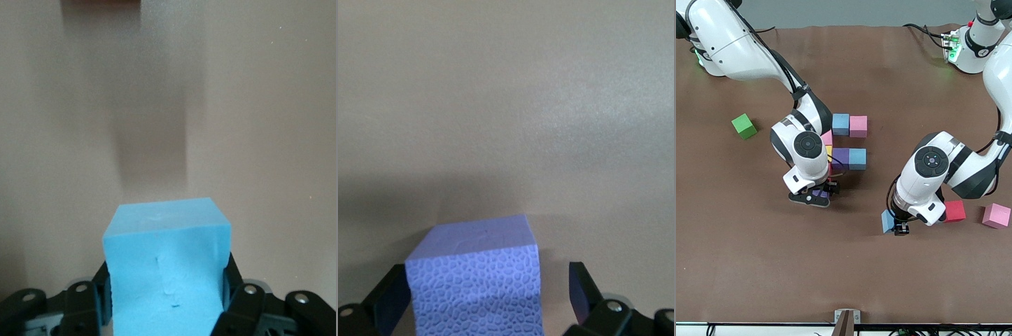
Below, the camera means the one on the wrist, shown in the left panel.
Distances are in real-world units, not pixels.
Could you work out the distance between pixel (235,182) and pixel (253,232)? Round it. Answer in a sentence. Pixel (235,182) and pixel (253,232) sit about 6 cm from each other.
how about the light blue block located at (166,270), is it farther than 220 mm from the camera No.
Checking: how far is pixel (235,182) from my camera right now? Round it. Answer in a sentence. The distance between the lens and pixel (235,182) is 28 cm.
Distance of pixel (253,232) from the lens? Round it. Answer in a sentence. Looking through the camera, pixel (253,232) is about 29 cm away.
